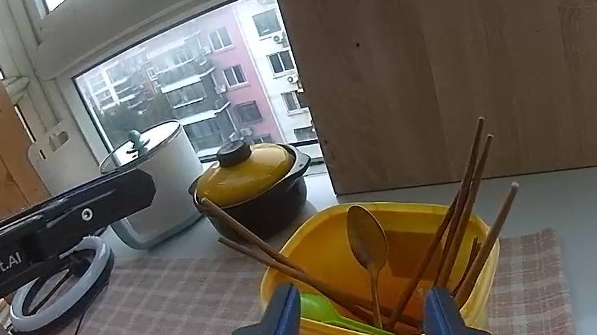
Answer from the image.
How far off is the metal spoon at [366, 235] from whoever took this picture? Round it. -> 12 inches
What is the Euclidean distance between the metal spoon at [366, 235] and the yellow-lidded pot at [245, 170]? Round it. -> 11 inches
Give me the longest visible dimension of the yellow-lidded pot at [245, 170]. Round it. -> 5 inches
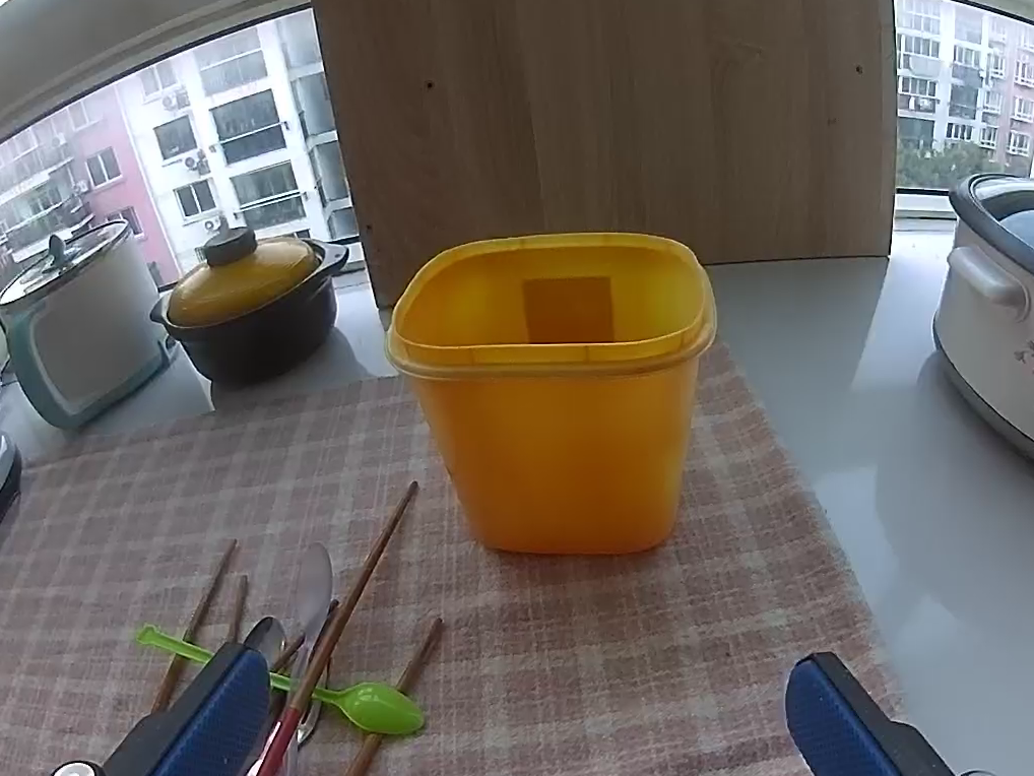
How far off is the yellow bin from whoever took this picture? Round it. -> 10 inches
What is the Euclidean distance between the yellow bin at [548, 359] and the wooden board at [645, 47]? Round it. -> 16 inches
Give me the longest visible dimension of the yellow bin. Round it. -> 7 inches
